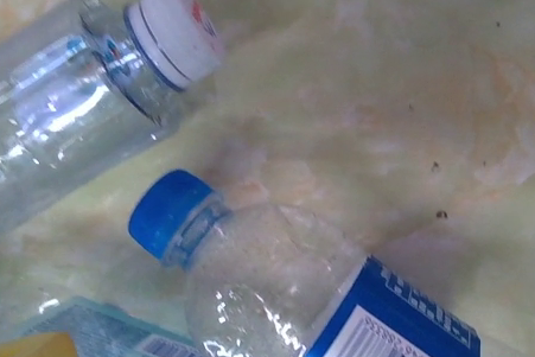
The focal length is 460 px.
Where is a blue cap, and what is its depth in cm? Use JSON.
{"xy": [172, 198], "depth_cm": 15.0}
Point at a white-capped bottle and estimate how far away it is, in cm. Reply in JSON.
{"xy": [80, 91], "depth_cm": 14.1}
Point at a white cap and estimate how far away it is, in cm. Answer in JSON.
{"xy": [172, 29], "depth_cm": 14.2}
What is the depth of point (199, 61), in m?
0.148
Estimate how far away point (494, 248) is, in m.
0.170
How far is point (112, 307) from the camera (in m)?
0.191
